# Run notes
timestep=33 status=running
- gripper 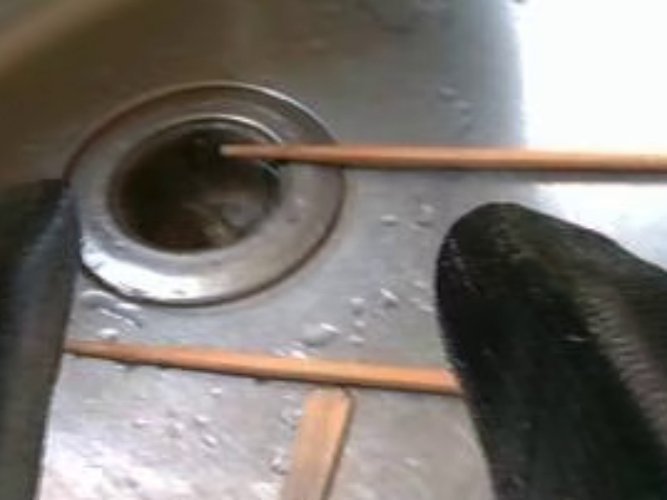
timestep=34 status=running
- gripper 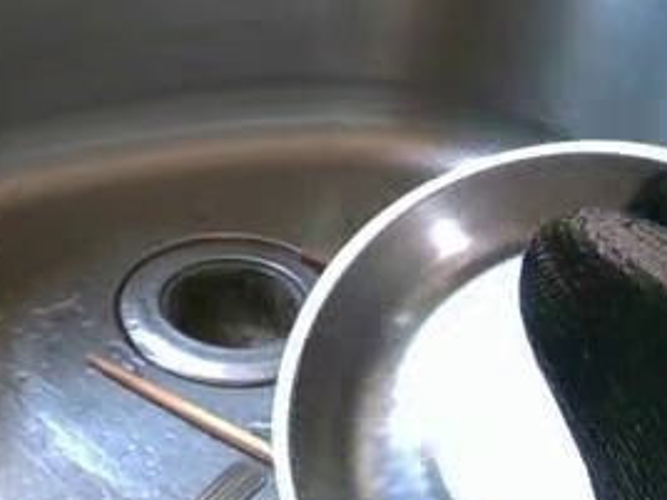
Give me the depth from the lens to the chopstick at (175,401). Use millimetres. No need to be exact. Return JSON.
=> {"result_mm": 412}
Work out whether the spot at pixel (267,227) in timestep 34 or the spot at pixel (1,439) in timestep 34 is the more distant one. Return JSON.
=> {"result": "spot at pixel (267,227) in timestep 34"}
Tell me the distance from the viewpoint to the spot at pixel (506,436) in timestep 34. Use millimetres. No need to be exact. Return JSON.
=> {"result_mm": 358}
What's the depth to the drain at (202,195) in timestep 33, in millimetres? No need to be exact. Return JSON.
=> {"result_mm": 378}
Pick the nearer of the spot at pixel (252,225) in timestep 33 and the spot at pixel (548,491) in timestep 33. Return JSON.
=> {"result": "spot at pixel (548,491) in timestep 33"}
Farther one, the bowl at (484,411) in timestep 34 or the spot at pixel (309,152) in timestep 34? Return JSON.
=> {"result": "spot at pixel (309,152) in timestep 34"}
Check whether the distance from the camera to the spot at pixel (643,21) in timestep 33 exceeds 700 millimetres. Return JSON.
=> {"result": false}
